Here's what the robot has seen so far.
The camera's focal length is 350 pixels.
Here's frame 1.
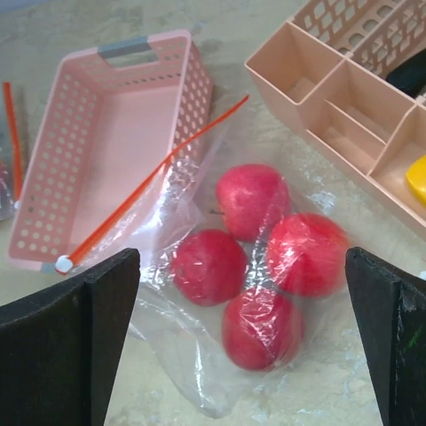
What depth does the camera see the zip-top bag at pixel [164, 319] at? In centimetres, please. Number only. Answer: 32
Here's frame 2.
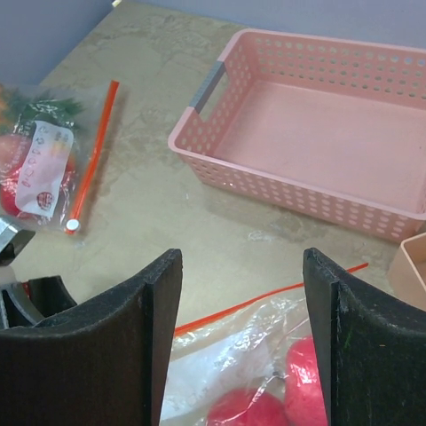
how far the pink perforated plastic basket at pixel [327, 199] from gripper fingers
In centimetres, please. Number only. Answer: 22
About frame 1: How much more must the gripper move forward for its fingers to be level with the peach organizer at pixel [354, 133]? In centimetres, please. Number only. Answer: 20
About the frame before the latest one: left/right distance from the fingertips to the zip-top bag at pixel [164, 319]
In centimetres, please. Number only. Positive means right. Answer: -7
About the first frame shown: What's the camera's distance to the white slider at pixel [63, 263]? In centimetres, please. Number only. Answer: 35
